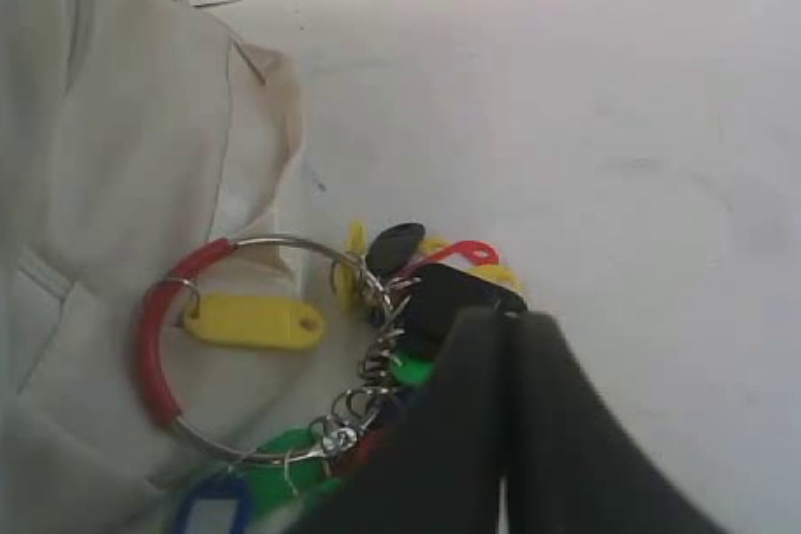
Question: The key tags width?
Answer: around 1.9 cm

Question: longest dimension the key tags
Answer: around 5.0 cm

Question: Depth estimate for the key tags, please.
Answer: around 31.9 cm

